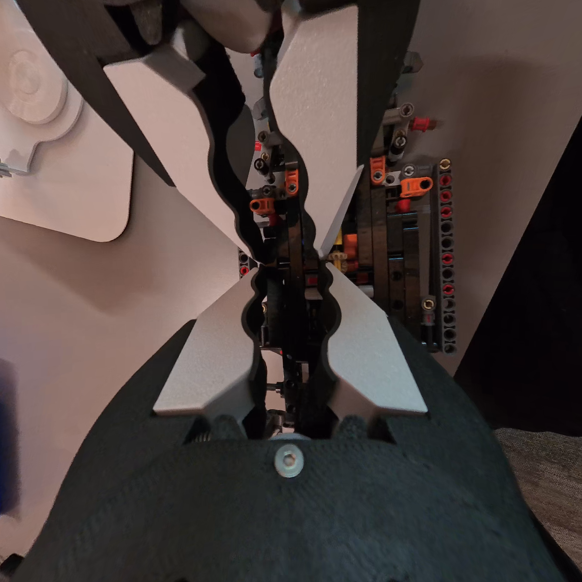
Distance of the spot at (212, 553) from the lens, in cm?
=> That's 3.8 centimetres.
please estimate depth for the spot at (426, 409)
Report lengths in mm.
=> The depth is 62 millimetres.
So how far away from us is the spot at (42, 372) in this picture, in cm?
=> Maybe 26.1 centimetres.
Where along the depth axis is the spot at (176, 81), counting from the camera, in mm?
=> Somewhere near 71 millimetres.
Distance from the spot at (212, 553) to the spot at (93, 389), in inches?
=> 11.8 inches
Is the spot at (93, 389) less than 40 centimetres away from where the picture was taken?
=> yes
